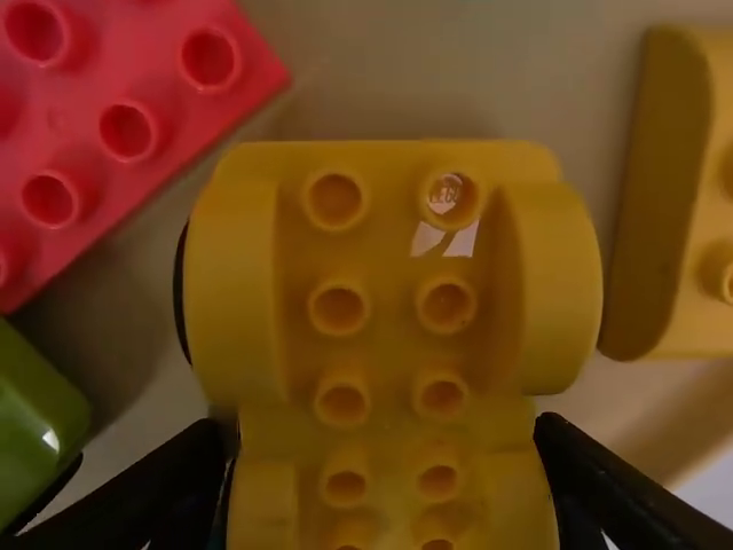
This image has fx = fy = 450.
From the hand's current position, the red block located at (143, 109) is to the left.
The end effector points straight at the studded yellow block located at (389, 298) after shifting 0.001 meters right and 0.042 meters up.
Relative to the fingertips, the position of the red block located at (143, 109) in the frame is higher.
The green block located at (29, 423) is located 0.062 meters from the end effector's fingertips.
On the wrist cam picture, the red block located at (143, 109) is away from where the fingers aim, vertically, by 0.067 meters up.
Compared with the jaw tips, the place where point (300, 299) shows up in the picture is higher.
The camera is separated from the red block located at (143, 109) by 0.064 meters.
